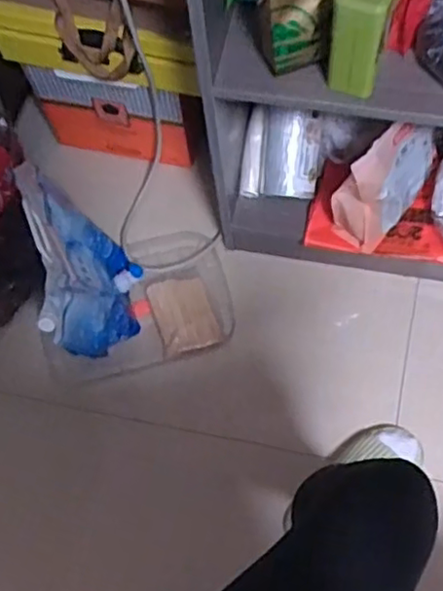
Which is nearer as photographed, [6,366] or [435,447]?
[435,447]

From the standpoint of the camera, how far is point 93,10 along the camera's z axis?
98.4 centimetres

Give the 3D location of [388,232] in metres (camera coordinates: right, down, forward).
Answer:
(0.280, -0.105, 1.080)

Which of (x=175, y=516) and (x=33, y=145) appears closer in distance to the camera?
(x=175, y=516)

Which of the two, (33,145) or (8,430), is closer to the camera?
(8,430)

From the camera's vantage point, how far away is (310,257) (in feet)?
3.703

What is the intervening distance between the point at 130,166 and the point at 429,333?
2.213ft

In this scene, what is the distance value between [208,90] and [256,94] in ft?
0.237

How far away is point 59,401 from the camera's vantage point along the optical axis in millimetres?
1126

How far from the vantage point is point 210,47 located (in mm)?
778

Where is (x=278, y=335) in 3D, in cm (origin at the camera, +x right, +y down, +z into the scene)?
(10.4, 7.2, 116.1)

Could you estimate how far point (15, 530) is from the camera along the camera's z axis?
1.067m

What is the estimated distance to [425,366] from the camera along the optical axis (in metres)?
1.106

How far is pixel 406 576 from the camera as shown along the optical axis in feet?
1.715

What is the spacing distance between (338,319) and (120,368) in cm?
39.9

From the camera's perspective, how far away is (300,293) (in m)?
1.176

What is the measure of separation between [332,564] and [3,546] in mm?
725

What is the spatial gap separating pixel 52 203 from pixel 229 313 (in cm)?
34.7

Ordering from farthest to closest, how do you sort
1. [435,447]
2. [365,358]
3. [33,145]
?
[33,145], [365,358], [435,447]

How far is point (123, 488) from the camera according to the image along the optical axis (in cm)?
109.7

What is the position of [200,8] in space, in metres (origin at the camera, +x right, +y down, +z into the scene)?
(-0.022, -0.307, 0.725)

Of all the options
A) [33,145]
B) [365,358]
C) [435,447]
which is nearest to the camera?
[435,447]

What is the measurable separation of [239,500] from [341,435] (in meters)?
0.213
